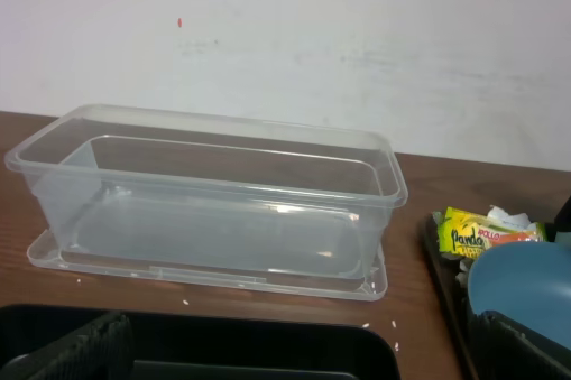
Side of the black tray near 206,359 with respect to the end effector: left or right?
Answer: Left
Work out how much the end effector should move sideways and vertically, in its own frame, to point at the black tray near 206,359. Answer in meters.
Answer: 0.07 m left; 0.14 m down
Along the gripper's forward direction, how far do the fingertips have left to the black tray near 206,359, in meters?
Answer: 0.11 m
